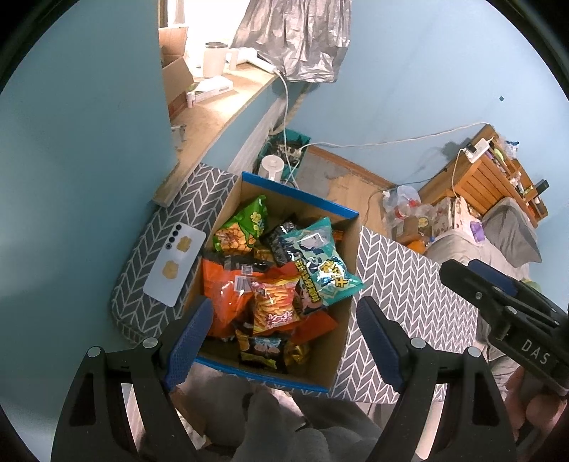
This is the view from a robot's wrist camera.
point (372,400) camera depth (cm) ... 33.8
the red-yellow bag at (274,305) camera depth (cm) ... 26.9
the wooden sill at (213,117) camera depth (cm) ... 49.5
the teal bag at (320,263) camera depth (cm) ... 33.6
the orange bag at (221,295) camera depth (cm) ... 27.1
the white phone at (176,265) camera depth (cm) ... 36.9
